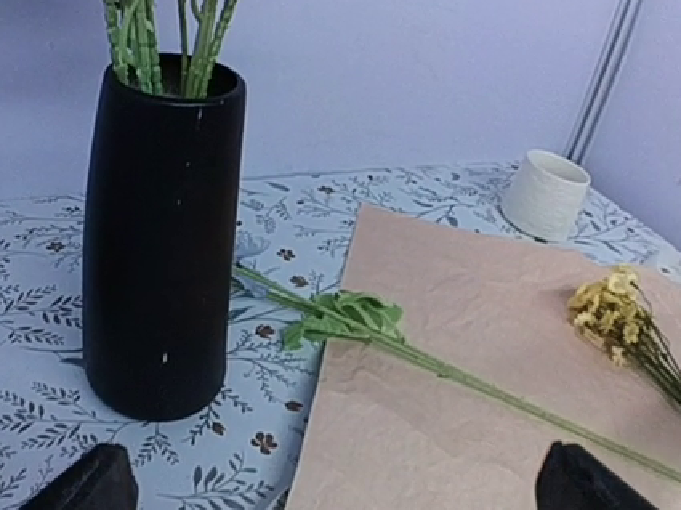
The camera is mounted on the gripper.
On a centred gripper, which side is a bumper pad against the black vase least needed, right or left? right
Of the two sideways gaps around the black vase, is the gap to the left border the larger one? no
